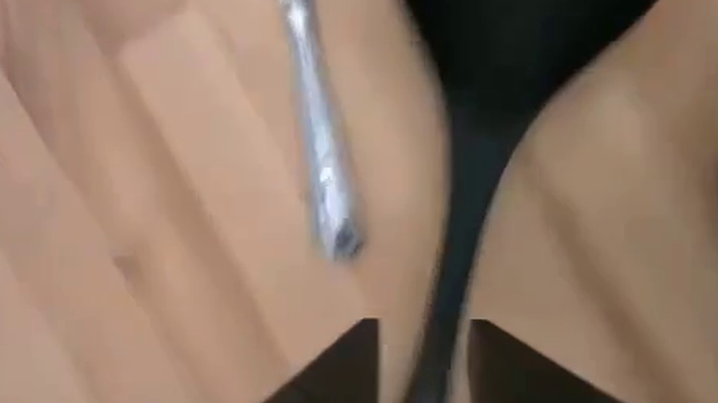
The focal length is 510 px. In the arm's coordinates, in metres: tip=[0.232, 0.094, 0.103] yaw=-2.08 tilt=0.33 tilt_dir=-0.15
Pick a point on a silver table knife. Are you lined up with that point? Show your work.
Silver table knife: at (332, 193)
Going straight down, the gripper lands at: (440, 282)
Gap right in the picture ≈ -0.047 m
Gap up in the picture ≈ 0.039 m
Picture right, in the arm's axes = (cos(yaw), sin(yaw)) = (cos(-2.08), sin(-2.08)) = (-0.487, -0.873)
Picture up, in the arm's axes = (-sin(yaw), cos(yaw)) = (0.873, -0.487)
Move = gap right × picture right + gap up × picture up = -0.047 × (-0.487, -0.873) + 0.039 × (0.873, -0.487) = (0.057, 0.022) m
New position = tip + move = (0.232, 0.094) + (0.057, 0.022) = (0.289, 0.116) m
Distance to move = √(0.057² + 0.022²) = 0.061 m
Lined up (within 0.02 m)? 0.061 ≥ 0.02, so no
